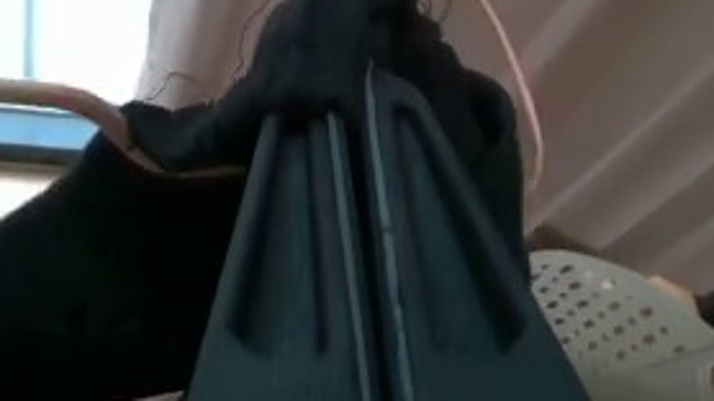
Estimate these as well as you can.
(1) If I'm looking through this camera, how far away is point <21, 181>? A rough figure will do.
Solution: about 54 inches
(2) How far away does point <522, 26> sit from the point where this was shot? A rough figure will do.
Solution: about 34 inches
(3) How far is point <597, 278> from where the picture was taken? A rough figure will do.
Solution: about 51 inches
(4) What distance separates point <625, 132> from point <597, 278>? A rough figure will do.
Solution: about 13 inches
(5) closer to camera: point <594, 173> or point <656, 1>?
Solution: point <656, 1>
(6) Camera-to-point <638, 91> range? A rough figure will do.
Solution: about 38 inches
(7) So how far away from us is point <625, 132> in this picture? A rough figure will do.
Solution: about 41 inches
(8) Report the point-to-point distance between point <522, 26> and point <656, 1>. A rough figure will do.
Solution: about 5 inches
